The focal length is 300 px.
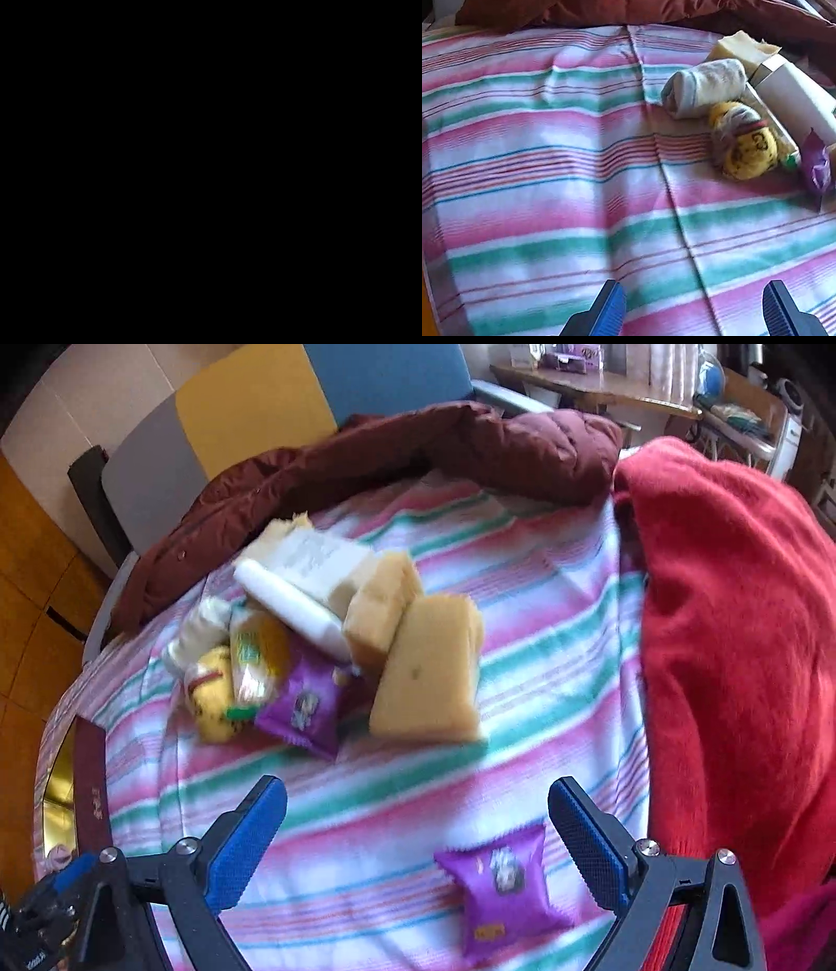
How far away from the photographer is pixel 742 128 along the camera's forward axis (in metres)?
0.228

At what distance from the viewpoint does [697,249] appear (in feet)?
0.674

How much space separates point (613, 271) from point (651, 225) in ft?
0.141

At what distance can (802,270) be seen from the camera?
0.207m

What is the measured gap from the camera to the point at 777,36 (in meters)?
0.415

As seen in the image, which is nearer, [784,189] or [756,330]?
[756,330]

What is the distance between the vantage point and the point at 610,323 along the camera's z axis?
9.7 centimetres

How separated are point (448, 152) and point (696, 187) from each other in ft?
0.707

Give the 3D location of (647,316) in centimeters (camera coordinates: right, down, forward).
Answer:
(0.9, 9.4, 17.5)

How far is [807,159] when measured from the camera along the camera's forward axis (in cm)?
24.0

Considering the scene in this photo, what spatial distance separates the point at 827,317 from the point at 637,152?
0.211 meters

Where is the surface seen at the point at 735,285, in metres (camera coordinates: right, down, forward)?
(0.074, 0.084, 0.192)

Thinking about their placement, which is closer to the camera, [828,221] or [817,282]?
[817,282]

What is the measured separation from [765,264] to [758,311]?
4.0 cm

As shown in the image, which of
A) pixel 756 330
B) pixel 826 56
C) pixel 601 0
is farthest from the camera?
pixel 826 56

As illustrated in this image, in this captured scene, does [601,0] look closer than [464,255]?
No

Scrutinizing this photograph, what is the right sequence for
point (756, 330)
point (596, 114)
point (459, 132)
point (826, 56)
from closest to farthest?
point (756, 330), point (459, 132), point (596, 114), point (826, 56)

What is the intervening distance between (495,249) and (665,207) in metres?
0.128

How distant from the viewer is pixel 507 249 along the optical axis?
0.189 m

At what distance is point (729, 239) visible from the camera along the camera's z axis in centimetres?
21.5

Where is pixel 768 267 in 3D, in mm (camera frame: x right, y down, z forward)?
(106, 76, 205)

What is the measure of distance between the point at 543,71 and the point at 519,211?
0.158 metres

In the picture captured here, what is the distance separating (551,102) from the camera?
10.70 inches
